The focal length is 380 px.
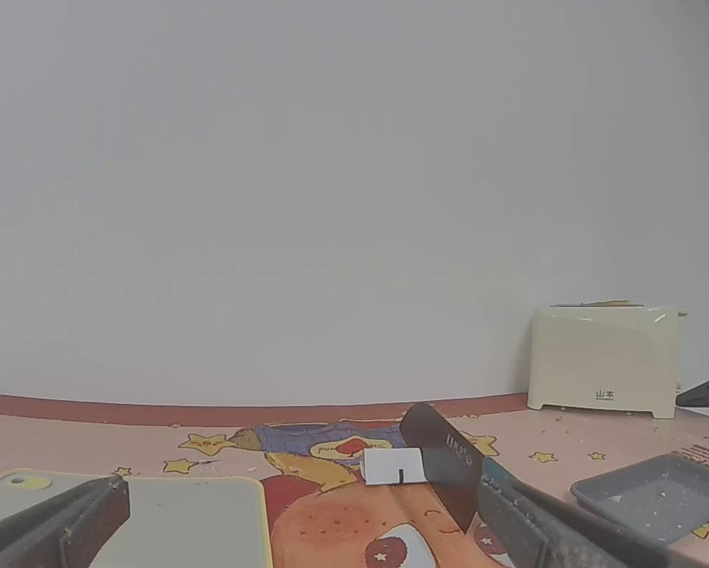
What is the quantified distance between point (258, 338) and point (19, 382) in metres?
0.44

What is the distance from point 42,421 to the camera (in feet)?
1.31

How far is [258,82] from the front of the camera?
1.949ft

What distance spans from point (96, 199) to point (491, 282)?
68.6 centimetres

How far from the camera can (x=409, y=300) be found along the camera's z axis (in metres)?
0.63

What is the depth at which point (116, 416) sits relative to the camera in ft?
1.52

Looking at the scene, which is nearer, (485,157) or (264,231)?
(264,231)

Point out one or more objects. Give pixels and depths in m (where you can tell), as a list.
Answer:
- grey tray (661,497)
- cutting board (174,558): 0.195 m
- small white stand (394,465): 0.335 m
- dark knife (442,451): 0.308 m
- toaster (606,356): 0.515 m

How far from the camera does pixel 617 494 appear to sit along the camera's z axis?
0.28m

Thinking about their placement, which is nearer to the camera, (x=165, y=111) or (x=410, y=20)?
(x=165, y=111)

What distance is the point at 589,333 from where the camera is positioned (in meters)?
0.53

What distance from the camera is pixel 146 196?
1.822ft

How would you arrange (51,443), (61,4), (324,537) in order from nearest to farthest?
(324,537)
(51,443)
(61,4)

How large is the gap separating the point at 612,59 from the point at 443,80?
1.451ft

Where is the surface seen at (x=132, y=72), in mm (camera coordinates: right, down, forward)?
(-368, -372, 538)

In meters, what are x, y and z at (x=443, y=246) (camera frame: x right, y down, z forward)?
(0.151, -0.063, 0.646)

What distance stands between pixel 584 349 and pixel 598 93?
562 mm

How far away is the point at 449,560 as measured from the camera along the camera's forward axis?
0.22m
